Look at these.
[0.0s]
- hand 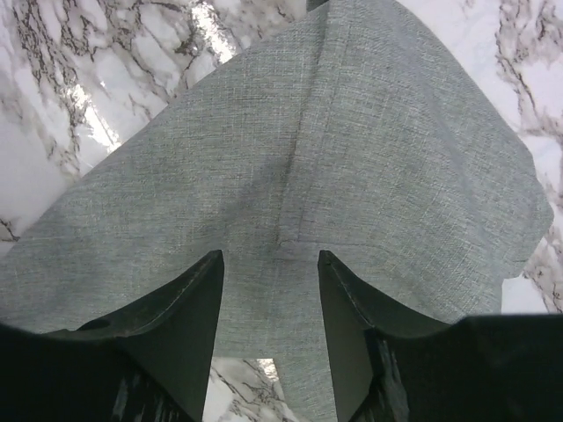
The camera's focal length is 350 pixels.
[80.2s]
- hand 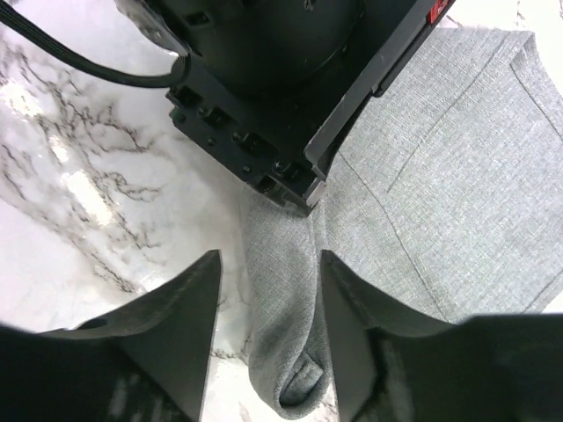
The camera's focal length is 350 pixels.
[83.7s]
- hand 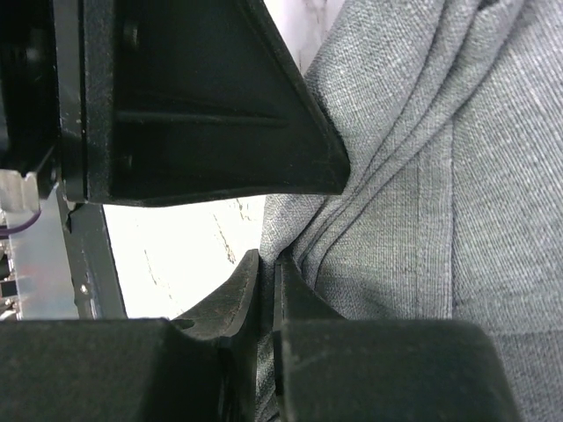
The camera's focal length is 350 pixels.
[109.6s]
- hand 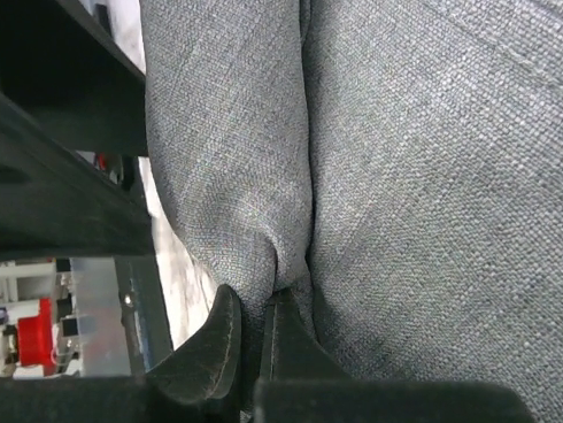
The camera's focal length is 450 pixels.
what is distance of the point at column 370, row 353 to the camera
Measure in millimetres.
~128 mm
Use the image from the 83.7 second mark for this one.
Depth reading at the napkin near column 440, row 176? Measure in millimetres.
~111 mm
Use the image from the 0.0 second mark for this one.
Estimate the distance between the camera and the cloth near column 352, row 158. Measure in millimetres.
~179 mm
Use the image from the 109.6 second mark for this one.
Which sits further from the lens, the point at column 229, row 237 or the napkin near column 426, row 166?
The point at column 229, row 237
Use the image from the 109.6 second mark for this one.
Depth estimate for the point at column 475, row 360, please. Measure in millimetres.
~98 mm
